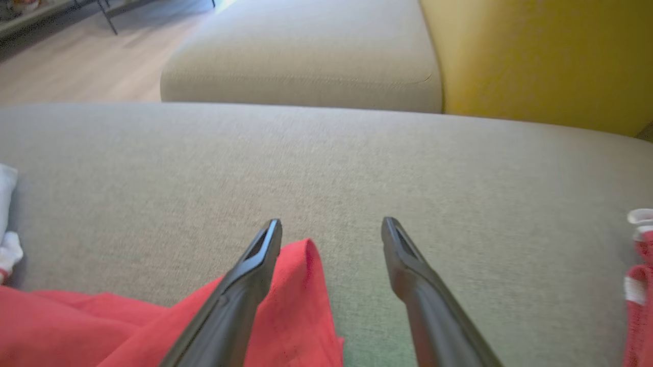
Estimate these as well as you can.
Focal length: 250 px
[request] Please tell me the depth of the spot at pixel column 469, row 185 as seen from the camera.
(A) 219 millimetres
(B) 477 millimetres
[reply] (A) 219 millimetres
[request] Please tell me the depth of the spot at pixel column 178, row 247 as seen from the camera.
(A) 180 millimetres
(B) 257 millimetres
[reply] (A) 180 millimetres
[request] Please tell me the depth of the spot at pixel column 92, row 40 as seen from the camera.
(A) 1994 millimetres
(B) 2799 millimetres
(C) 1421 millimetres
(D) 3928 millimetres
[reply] (C) 1421 millimetres
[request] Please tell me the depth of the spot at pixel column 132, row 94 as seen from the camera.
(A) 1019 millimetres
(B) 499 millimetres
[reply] (A) 1019 millimetres
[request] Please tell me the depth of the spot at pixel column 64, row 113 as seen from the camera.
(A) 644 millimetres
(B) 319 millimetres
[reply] (B) 319 millimetres
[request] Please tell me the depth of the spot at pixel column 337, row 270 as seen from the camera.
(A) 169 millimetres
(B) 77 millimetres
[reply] (A) 169 millimetres
